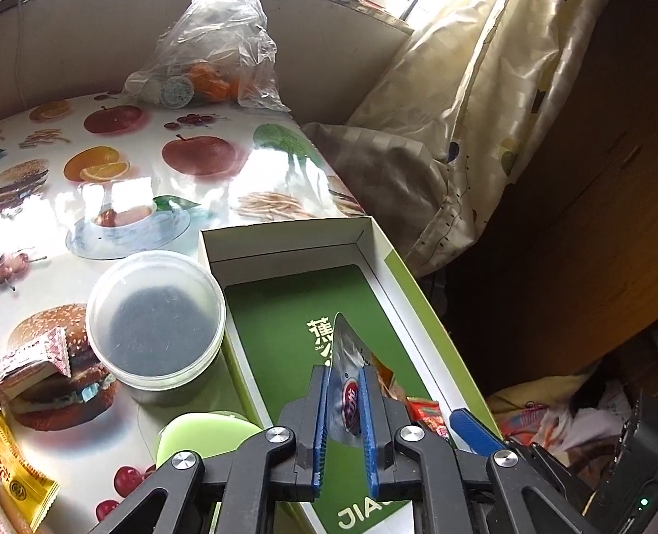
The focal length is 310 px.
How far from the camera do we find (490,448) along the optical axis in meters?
0.156

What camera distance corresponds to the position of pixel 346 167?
577 mm

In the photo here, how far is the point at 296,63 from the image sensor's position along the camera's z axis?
501 mm

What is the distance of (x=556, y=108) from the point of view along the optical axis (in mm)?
412

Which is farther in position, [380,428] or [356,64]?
[356,64]

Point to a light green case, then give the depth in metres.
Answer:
(204,436), 0.094 metres

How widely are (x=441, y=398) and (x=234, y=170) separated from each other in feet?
0.952

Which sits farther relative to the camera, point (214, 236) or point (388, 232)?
point (388, 232)

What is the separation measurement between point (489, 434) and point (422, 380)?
2.80 inches

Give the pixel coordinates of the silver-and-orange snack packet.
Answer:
[343,347]

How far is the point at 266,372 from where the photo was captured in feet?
0.597

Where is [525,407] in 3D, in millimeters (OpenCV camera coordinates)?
(556, 384, 665)

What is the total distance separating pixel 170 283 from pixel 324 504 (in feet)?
0.495

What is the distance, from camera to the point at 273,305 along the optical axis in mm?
215

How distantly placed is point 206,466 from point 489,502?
0.079m

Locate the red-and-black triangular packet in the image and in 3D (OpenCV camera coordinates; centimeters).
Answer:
(425, 411), at (7.2, 10.7, 20.1)

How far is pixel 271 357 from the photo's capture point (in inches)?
7.49

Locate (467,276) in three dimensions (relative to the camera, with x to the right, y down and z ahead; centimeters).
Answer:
(42.2, 2.4, 87.0)

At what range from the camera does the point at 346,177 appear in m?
0.580

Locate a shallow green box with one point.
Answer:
(294, 228)

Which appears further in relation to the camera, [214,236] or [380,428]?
[214,236]

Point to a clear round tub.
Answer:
[157,312]
